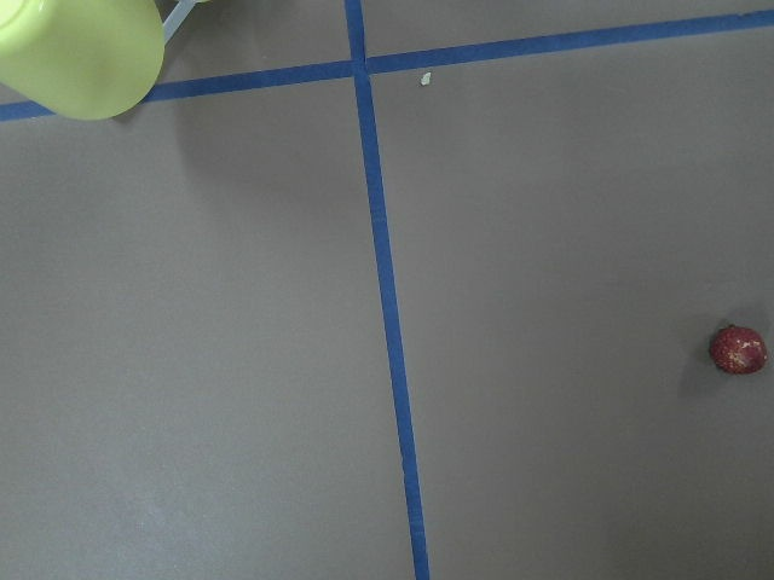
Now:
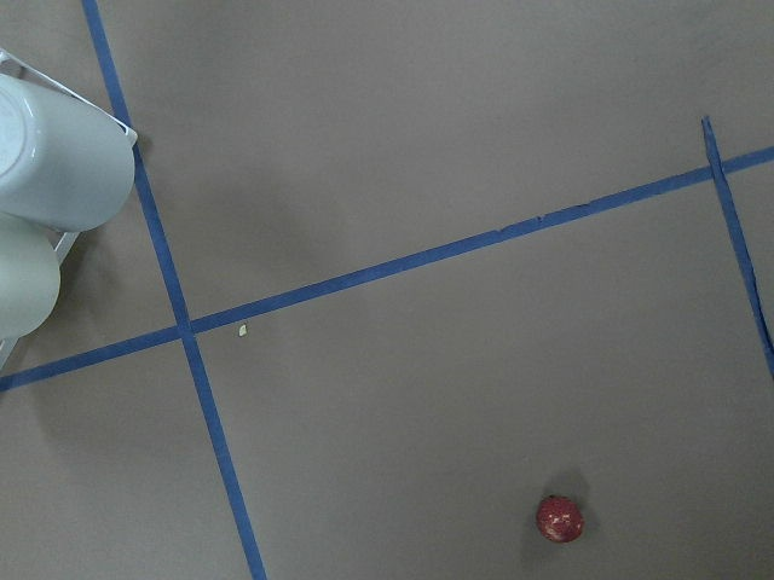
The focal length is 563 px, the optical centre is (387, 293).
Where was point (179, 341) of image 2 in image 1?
[351, 79]
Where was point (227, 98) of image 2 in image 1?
out of view
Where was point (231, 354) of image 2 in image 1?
[407, 106]
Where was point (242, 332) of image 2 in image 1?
[425, 81]
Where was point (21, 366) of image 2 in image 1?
[166, 77]
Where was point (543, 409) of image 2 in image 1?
[742, 231]
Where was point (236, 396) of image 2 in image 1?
[404, 156]
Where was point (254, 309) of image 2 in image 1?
[443, 57]
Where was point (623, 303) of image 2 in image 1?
out of view
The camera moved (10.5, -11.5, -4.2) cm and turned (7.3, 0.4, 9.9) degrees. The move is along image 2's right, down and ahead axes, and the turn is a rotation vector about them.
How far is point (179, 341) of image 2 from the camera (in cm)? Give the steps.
Match in image 1: (351, 79)
Lens distortion: small
With the camera's turn undone = (351, 79) rotated by (-7.3, -0.4, -9.9) degrees = (320, 166)
Disparity in y = 166 - 341 = -175 px
Pixels from centre = 166 - 293 = -127 px
Depth = (focal length · move down - pixels from centre · move ahead) / disparity = (563 · (-11.5) - (-127) · (-4.2)) / (-175) = (-6474.5 - 533.4) / (-175) = -7007.9 / (-175) = 40.0 cm
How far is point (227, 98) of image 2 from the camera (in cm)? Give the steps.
Match in image 1: out of view, so can't triangulate
Depth ≈ 40.0 cm
